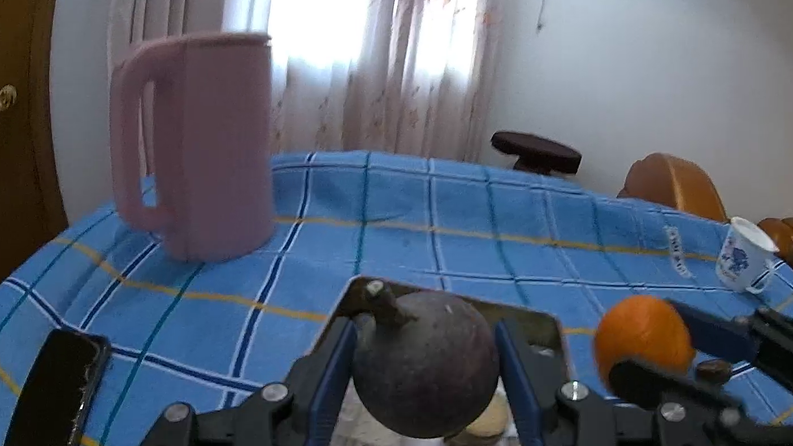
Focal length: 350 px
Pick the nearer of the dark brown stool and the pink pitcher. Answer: The pink pitcher
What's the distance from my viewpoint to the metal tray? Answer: 0.227 m
